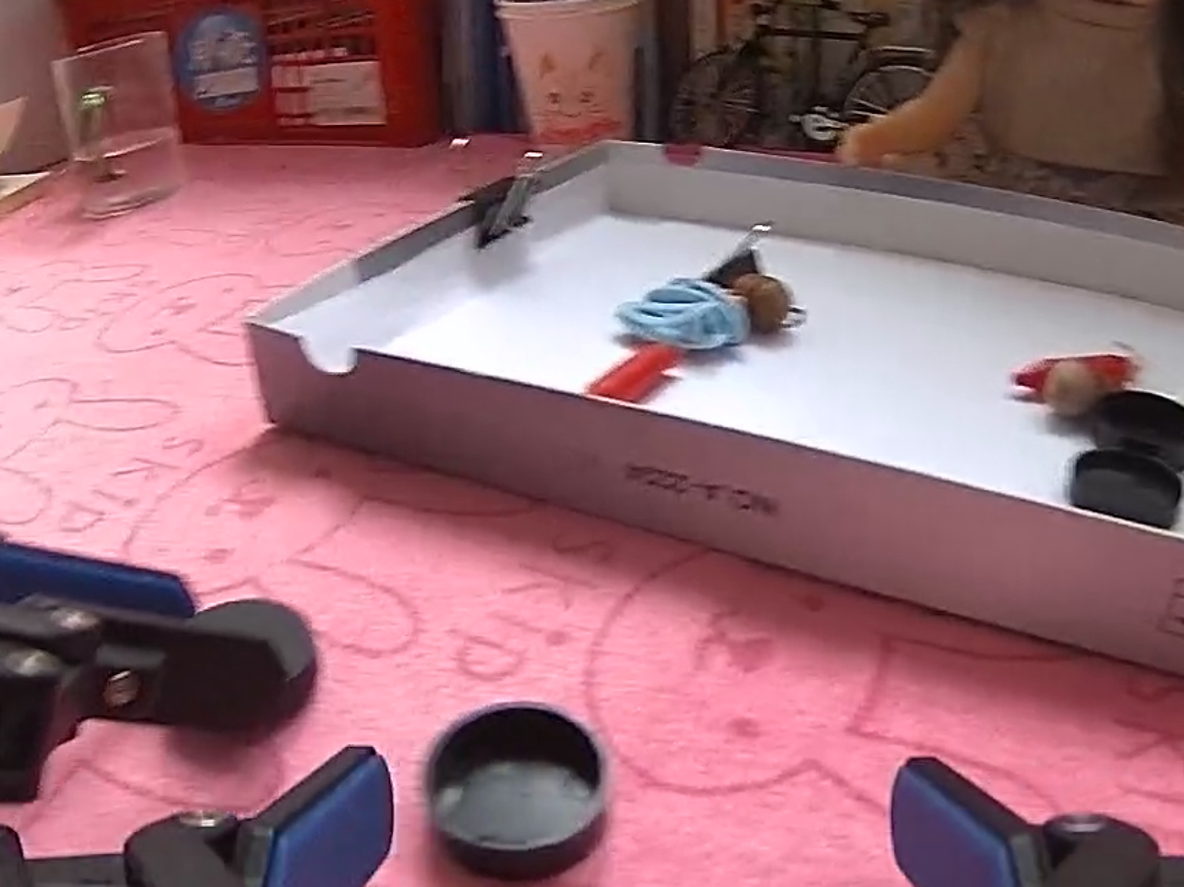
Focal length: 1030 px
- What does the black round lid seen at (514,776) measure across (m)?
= 0.032
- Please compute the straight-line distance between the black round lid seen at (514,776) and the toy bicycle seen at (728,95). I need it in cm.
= 47.1
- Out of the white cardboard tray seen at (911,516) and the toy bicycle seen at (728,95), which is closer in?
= white cardboard tray
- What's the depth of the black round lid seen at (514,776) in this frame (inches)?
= 7.1
